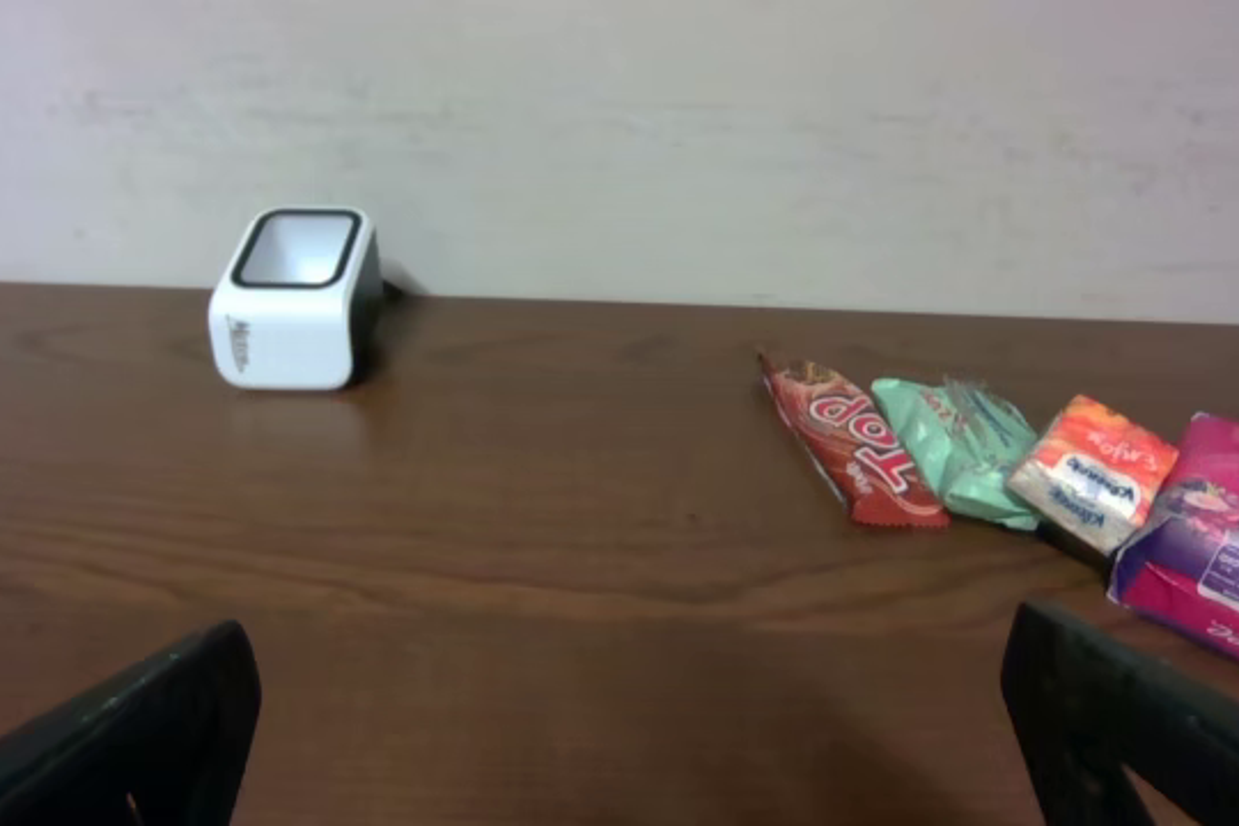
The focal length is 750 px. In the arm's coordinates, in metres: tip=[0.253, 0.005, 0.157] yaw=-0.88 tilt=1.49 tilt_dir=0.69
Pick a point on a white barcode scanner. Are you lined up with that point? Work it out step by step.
White barcode scanner: at (297, 294)
Where the gripper would land if it went straight down: below the image
Offset right in the image ≈ -0.200 m
Offset up in the image ≈ 0.367 m
Image right, in the arm's axes = (cos(yaw), sin(yaw)) = (cos(-0.88), sin(-0.88)) = (0.637, -0.771)
Image up, in the arm's axes = (-sin(yaw), cos(yaw)) = (0.771, 0.637)
Move = offset right * image right + offset up * image up = -0.200 * (0.637, -0.771) + 0.367 * (0.771, 0.637) = (0.156, 0.388) m
Goal = tip + move = (0.253, 0.005) + (0.156, 0.388) = (0.409, 0.393) m
Length of the move = sqrt(0.156^2 + 0.388^2) = 0.418 m
Lined up (within 0.02 m)? 0.418 >= 0.02, so no
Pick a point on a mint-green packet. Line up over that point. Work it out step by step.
Mint-green packet: at (960, 427)
Where the gripper would land if it went straight down: below the image
Offset right in the image ≈ 0.187 m
Offset up in the image ≈ 0.285 m
Image right, in the arm's axes = (cos(yaw), sin(yaw)) = (cos(-0.88), sin(-0.88)) = (0.637, -0.771)
Image up, in the arm's axes = (-sin(yaw), cos(yaw)) = (0.771, 0.637)
Move = offset right * image right + offset up * image up = 0.187 * (0.637, -0.771) + 0.285 * (0.771, 0.637) = (0.339, 0.037) m
Goal = tip + move = (0.253, 0.005) + (0.339, 0.037) = (0.592, 0.042) m
Length of the move = sqrt(0.339^2 + 0.037^2) = 0.341 m
Already lined up (within 0.02 m)? 0.341 >= 0.02, so no
